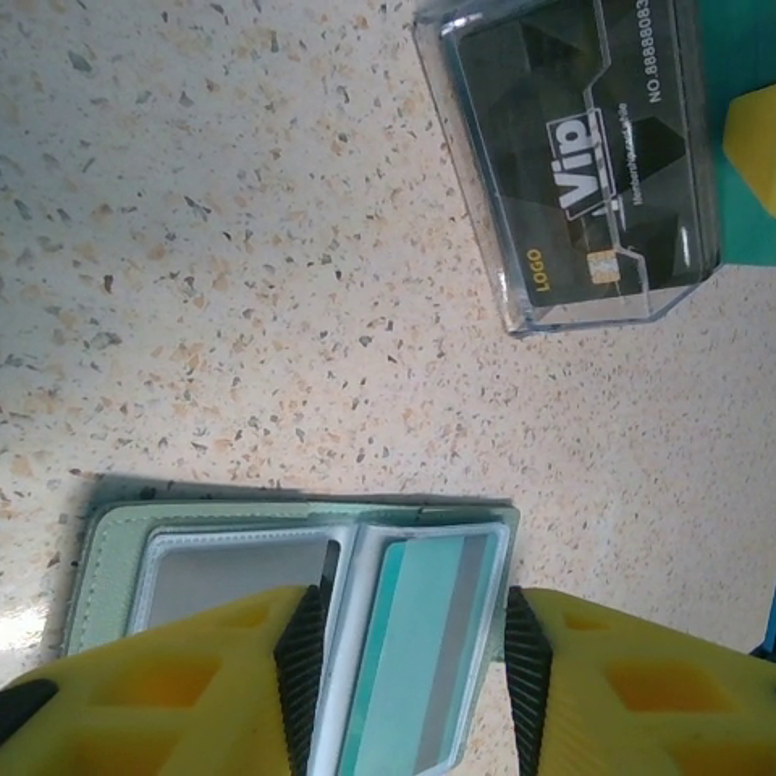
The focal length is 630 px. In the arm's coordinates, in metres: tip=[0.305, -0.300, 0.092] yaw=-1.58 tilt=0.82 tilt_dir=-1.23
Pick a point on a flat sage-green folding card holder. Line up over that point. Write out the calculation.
Flat sage-green folding card holder: pixel (212, 558)
Going straight down, the gripper lands at: (177, 480)
Error right in the picture: about 0.002 m
Error up in the picture: about -0.018 m
Picture right, in the arm's axes = (cos(yaw), sin(yaw)) = (cos(-1.58), sin(-1.58)) = (-0.009, -1.000)
Picture up, in the arm's axes = (-sin(yaw), cos(yaw)) = (1.000, -0.009)
Move = error right * picture right + error up * picture up = 0.002 * (-0.009, -1.000) + (-0.018) * (1.000, -0.009) = (-0.018, -0.002) m
Goal = tip + move = (0.305, -0.300) + (-0.018, -0.002) = (0.287, -0.302) m
Distance to move = sqrt((-0.018)^2 + (-0.002)^2) = 0.018 m
Already lined up (within 0.02 m)? 0.018 < 0.02, so yes
